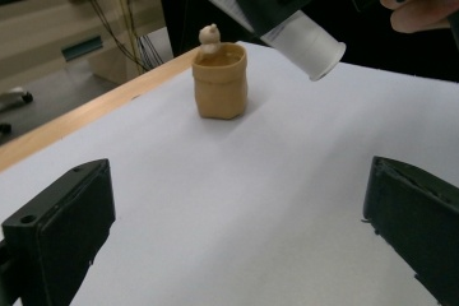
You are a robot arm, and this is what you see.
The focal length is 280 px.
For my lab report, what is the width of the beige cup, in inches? 2.5 inches
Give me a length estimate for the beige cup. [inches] 3.6 inches
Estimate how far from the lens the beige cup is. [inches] 12.6 inches
